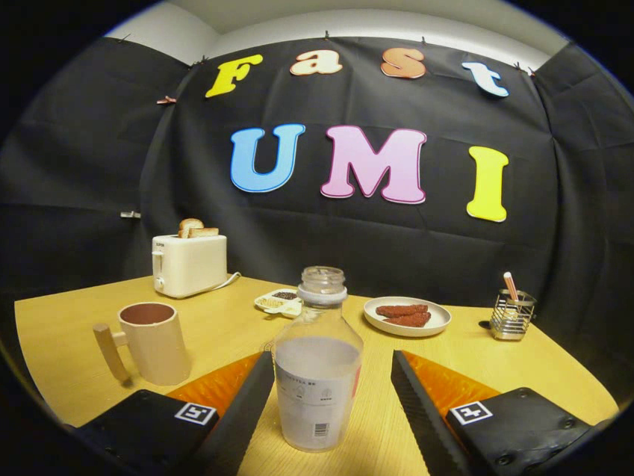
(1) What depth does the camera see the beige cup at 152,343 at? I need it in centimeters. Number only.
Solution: 19.5
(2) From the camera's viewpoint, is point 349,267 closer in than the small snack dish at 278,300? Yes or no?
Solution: No
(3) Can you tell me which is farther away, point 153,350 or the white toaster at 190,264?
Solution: white toaster at 190,264
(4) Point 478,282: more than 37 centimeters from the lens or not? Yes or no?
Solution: Yes
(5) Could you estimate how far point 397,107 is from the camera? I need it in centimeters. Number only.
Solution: 74.4
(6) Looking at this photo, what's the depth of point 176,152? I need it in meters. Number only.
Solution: 1.026
